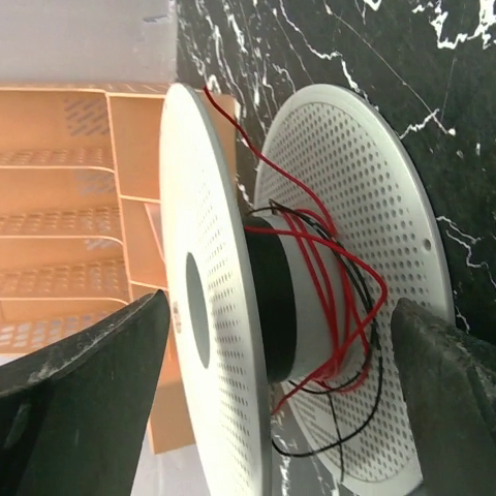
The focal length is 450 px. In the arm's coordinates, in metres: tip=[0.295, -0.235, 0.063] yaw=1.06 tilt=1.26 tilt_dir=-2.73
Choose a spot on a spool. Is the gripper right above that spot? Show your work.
Spool: at (253, 336)
Where the gripper would land: (276, 305)
Error right in the image: about 0.029 m (measured parallel to the ground, though from here the point appears left of the landing spot)
Error up in the image: about 0.006 m (measured parallel to the ground, though from here the point appears below the landing spot)
Image right, in the arm's axes = (cos(yaw), sin(yaw)) = (cos(1.06), sin(1.06)) = (0.489, 0.872)
Image up, in the arm's axes = (-sin(yaw), cos(yaw)) = (-0.872, 0.489)
Move = error right * image right + error up * image up = 0.029 * (0.489, 0.872) + 0.006 * (-0.872, 0.489) = (0.009, 0.028) m
New position = tip + move = (0.295, -0.235) + (0.009, 0.028) = (0.304, -0.207) m
Distance to move = sqrt(0.009^2 + 0.028^2) = 0.029 m
Lined up (within 0.02 m)? 0.029 >= 0.02, so no
